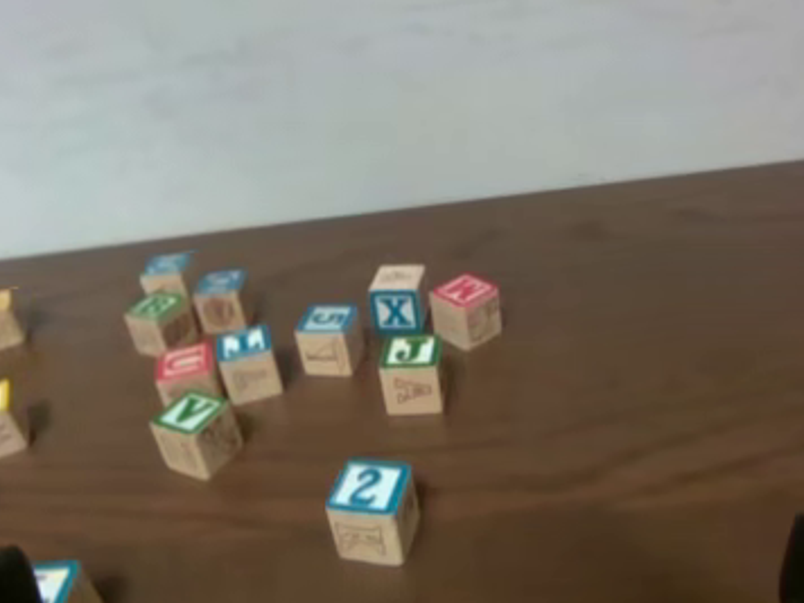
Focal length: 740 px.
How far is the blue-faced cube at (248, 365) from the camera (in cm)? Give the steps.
Real size ≈ 4.1 cm
Edge pixels: (240, 330), (257, 400)
Apparent size = √((257 − 240)² + (400 − 330)²) = 72 px
Distance = focal length × real size ÷ apparent size = 740 × 4.1 ÷ 72 = 42.1 cm
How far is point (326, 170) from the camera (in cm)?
60.6
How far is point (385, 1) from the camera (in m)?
0.535
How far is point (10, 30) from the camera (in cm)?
55.6
